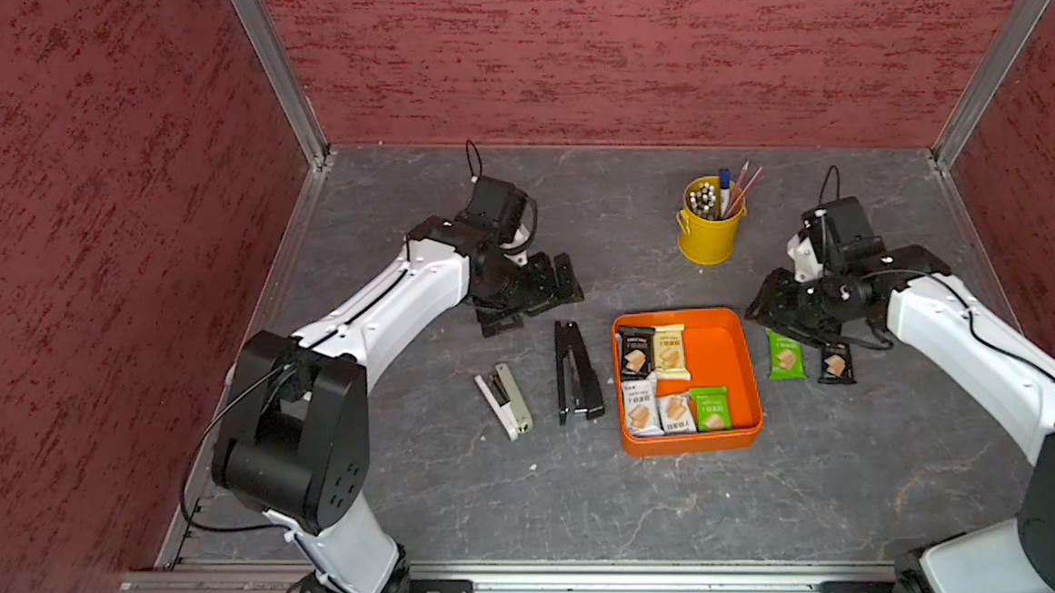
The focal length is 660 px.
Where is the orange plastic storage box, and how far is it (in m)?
(686, 377), 0.940 m
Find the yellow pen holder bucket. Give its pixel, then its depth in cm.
(705, 242), 104.1 cm
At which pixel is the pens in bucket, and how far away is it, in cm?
(721, 201), 104.5 cm
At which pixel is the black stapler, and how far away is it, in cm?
(579, 390), 91.3 cm
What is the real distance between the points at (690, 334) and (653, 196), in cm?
28.4
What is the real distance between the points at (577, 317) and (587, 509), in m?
0.280
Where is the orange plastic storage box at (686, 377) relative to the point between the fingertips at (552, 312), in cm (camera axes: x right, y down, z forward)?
18.9, 9.9, 4.4
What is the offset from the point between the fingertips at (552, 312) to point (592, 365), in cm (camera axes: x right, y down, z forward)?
5.4, 8.3, 4.6
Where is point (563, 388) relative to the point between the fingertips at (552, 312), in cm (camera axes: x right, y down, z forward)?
1.5, 10.8, 2.0
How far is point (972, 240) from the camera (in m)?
1.181
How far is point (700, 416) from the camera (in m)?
0.898
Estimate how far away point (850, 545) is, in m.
0.813
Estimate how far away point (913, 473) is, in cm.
86.8
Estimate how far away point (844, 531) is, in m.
0.823
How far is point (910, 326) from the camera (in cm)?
58.6
